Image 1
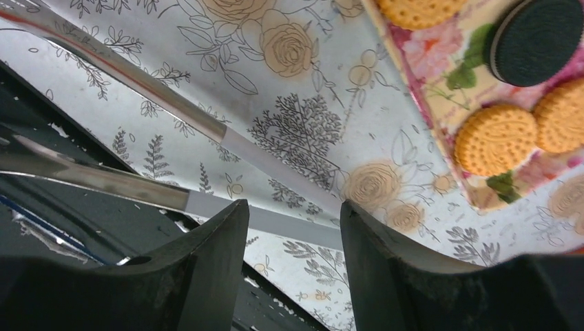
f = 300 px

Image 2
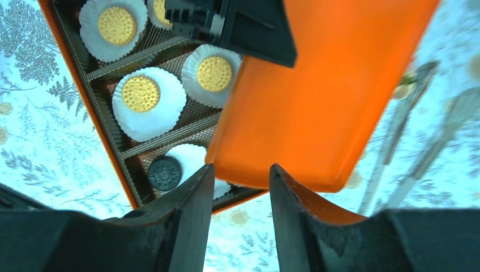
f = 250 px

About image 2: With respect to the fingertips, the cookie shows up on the left side of the frame.
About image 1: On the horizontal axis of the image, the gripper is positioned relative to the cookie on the left.
